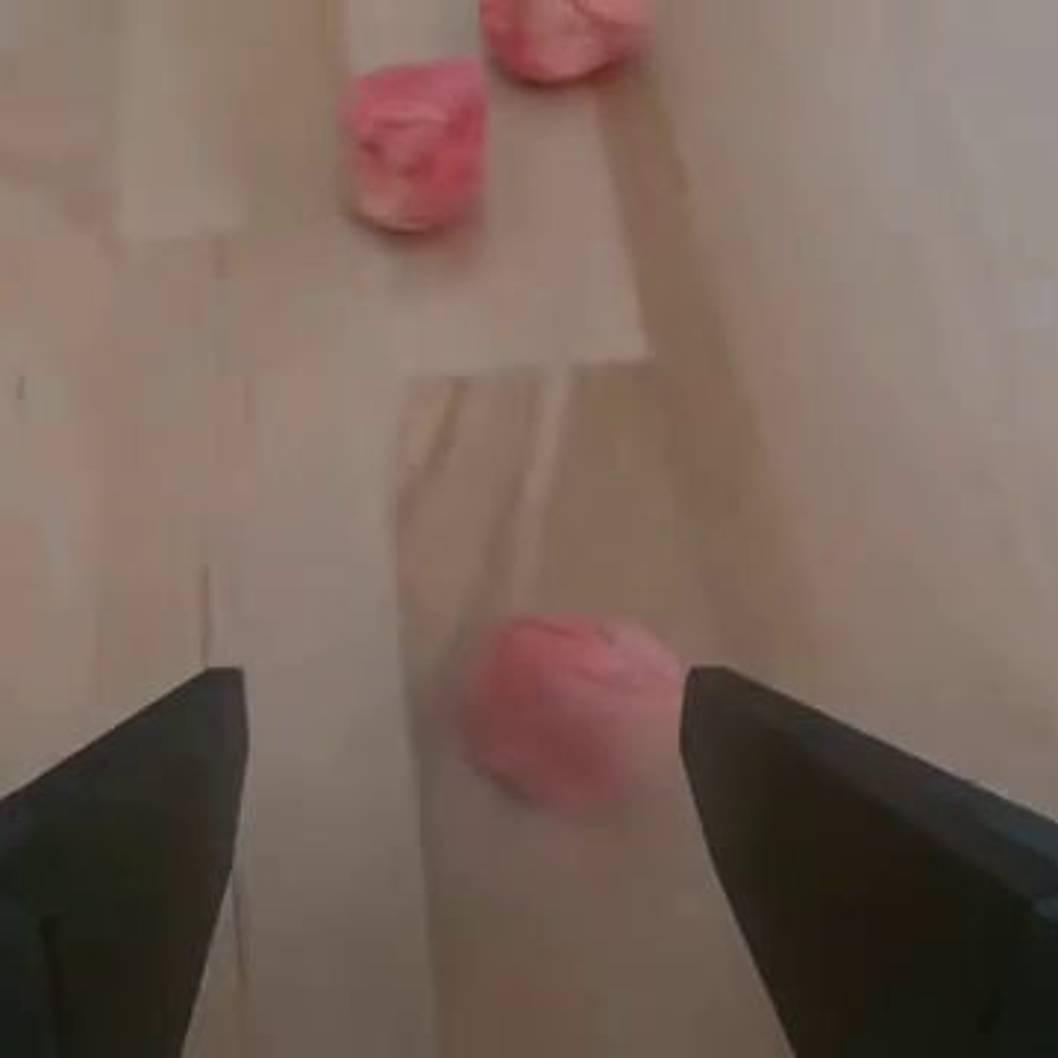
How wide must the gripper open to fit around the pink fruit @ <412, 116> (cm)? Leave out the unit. 2.3
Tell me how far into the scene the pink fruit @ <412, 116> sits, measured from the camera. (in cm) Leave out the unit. 15.5
